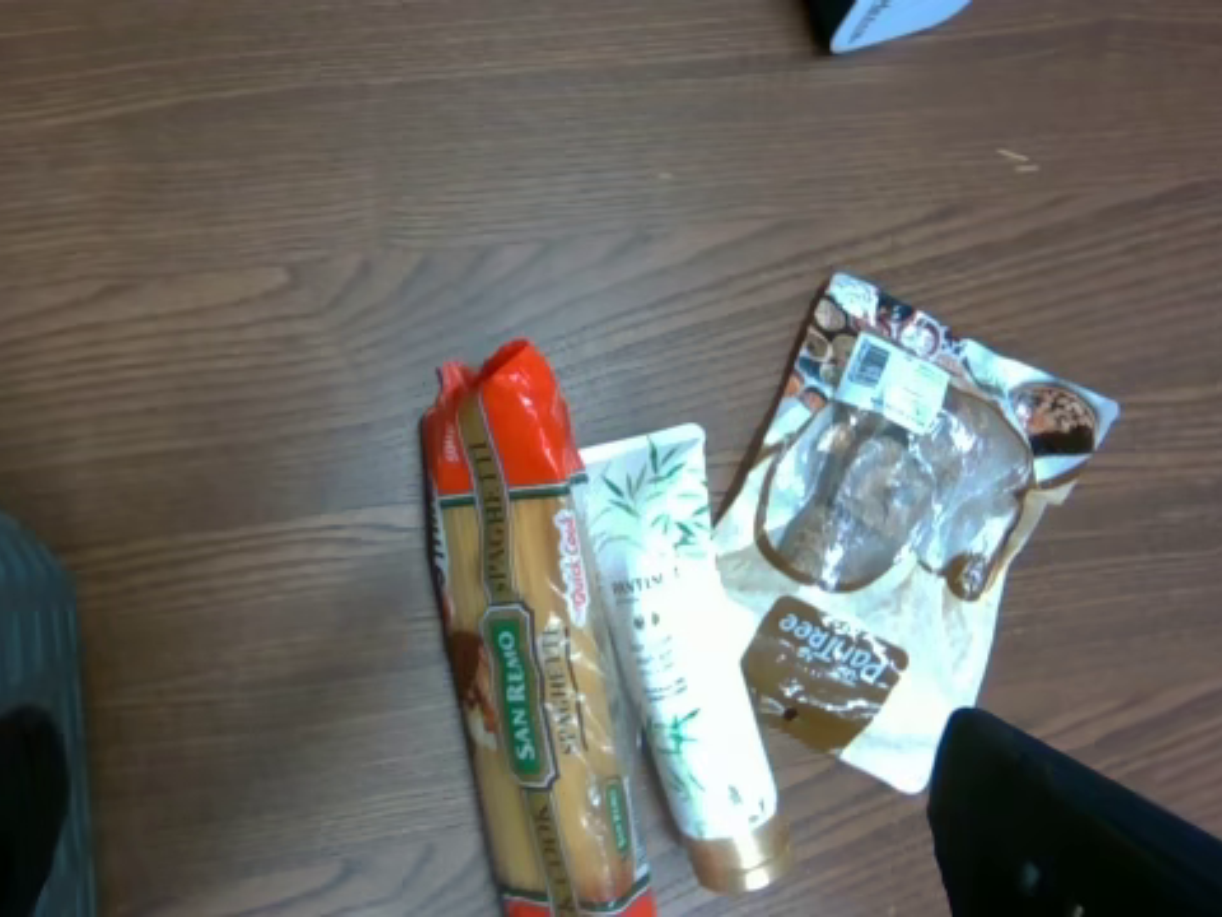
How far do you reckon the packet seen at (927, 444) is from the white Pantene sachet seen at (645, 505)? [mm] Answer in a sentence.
The vector from the packet seen at (927, 444) to the white Pantene sachet seen at (645, 505) has a length of 162 millimetres.
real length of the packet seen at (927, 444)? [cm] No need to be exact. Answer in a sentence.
The real-world length of the packet seen at (927, 444) comes to approximately 23 centimetres.
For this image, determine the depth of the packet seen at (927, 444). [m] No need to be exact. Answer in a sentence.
From where the picture was taken, the packet seen at (927, 444) is about 0.42 metres away.
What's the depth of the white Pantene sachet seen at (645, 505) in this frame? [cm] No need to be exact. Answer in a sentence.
Measured from the camera, the white Pantene sachet seen at (645, 505) is 38 centimetres away.
